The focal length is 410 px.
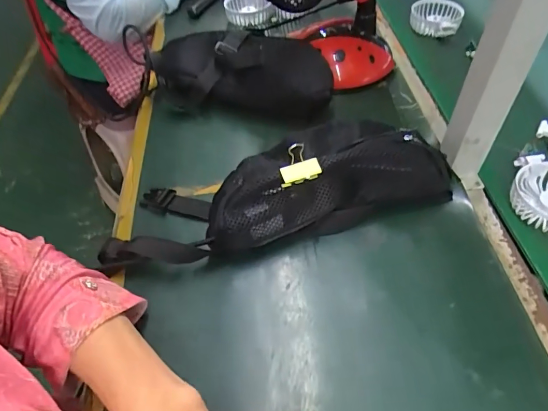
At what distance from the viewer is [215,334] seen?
39.5 cm

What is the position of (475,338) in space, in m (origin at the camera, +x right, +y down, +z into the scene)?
(0.183, 0.121, 0.372)

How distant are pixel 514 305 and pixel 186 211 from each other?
0.355m

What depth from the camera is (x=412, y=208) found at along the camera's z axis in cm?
46.1

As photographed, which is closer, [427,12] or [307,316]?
[307,316]

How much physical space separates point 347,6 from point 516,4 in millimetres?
312

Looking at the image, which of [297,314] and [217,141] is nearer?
[297,314]

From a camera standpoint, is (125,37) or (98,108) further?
(98,108)

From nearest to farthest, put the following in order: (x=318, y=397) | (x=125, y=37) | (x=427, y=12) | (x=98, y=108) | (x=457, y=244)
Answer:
(x=318, y=397) → (x=457, y=244) → (x=125, y=37) → (x=427, y=12) → (x=98, y=108)

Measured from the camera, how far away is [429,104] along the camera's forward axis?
0.581 metres

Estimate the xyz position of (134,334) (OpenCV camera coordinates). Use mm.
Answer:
(-115, 107, 339)

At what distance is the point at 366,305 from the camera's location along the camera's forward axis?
1.299ft

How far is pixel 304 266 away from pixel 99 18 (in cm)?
61.6

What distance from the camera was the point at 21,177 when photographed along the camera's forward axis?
1.898m

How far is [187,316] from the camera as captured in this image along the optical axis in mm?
410

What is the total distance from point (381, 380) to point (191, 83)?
458 millimetres

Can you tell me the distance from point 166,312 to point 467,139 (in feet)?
1.213

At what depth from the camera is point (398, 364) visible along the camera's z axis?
0.360 m

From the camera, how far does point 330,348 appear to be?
1.239 feet

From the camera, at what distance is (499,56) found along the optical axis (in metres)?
0.374

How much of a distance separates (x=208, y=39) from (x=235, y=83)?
0.408 ft

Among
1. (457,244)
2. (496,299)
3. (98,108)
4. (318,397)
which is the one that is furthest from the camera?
(98,108)

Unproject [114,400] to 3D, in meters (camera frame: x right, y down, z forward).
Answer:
(-0.114, 0.140, 0.293)
